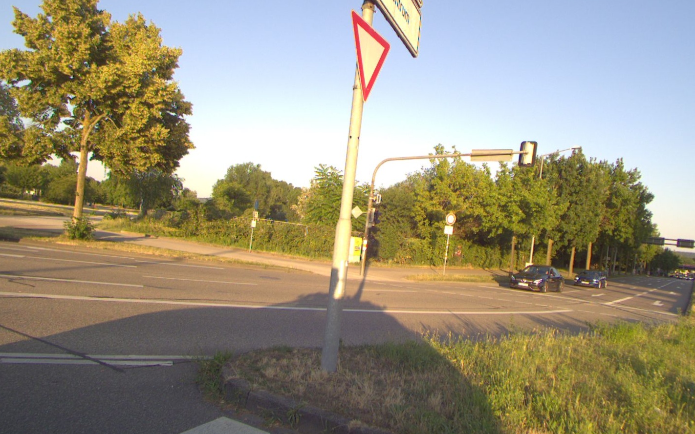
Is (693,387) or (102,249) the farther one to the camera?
(102,249)

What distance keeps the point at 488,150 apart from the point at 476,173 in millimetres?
17283

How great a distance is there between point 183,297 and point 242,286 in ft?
10.3

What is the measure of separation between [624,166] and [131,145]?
53.8m

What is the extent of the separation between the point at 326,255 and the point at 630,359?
76.8 ft

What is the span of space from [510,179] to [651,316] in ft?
55.8

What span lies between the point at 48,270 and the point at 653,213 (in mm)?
59353

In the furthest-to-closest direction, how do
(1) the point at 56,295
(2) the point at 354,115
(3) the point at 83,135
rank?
(3) the point at 83,135 > (1) the point at 56,295 > (2) the point at 354,115

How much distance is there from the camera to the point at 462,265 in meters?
39.4

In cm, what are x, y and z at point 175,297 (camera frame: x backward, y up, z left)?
(-953, -154, 338)

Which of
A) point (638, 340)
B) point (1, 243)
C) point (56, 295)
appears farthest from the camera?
point (1, 243)

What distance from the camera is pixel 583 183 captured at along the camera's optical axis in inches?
1542

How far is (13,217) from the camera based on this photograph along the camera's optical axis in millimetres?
30456

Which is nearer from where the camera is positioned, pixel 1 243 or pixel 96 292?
pixel 96 292

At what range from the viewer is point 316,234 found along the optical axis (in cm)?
3076

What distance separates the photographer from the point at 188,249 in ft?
77.6

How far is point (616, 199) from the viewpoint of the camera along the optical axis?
52.7 metres

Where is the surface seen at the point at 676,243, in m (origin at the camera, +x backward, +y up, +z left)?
(-73.64, -3.99, -50.97)

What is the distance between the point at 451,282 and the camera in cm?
2445

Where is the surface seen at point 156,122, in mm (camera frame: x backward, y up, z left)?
(-22080, 4090, 8592)

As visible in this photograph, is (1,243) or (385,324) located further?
(1,243)

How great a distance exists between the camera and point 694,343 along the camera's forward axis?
28.0ft

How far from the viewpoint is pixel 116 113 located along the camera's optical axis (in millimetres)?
20145
